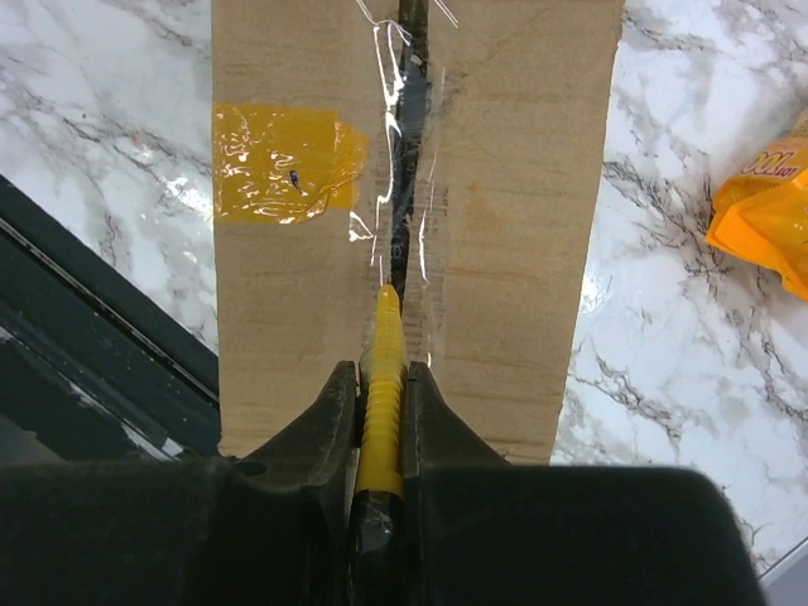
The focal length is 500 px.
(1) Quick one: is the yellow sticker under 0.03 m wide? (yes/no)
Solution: no
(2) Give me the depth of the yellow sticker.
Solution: approximately 0.202 m
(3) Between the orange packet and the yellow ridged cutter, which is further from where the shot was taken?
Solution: the orange packet
